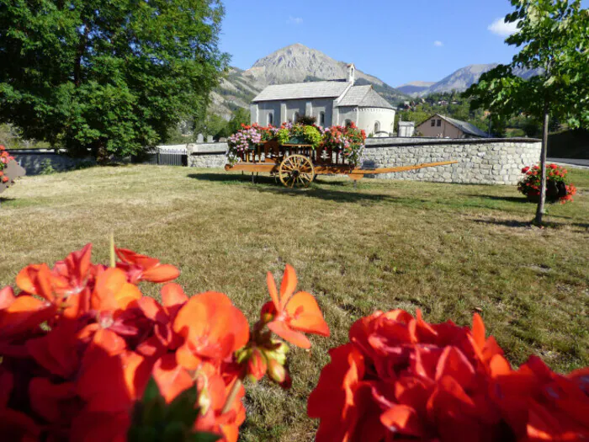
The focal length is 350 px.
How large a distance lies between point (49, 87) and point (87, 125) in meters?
2.15

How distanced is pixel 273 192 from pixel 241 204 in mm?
1896

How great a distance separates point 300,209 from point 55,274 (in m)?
6.99

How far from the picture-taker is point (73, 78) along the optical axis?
58.5 ft

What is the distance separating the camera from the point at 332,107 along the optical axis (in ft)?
157

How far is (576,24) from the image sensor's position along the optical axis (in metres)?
5.45

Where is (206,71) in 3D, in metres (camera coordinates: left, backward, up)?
(5.13, -20.23, 8.68)

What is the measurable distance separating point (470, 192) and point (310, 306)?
1198 centimetres

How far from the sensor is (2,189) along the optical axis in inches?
295

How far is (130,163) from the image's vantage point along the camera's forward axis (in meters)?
20.9

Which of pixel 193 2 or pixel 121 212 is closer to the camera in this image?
pixel 121 212

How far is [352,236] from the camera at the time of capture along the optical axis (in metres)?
5.37

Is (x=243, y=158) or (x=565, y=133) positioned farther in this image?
(x=565, y=133)

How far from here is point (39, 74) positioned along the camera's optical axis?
635 inches

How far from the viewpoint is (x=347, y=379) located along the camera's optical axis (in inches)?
19.7

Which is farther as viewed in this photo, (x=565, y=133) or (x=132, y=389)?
(x=565, y=133)

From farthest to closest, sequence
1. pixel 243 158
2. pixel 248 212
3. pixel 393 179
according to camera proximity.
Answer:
pixel 393 179 > pixel 243 158 > pixel 248 212

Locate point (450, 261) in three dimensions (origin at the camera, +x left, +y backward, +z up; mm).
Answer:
(-1919, -4266, -496)

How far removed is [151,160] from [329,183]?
47.7ft

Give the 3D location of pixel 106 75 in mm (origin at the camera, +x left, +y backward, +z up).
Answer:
(9271, -17109, 7177)

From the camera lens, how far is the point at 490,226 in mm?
6172

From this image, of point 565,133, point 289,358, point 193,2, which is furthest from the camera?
point 565,133

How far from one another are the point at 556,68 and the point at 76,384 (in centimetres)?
753
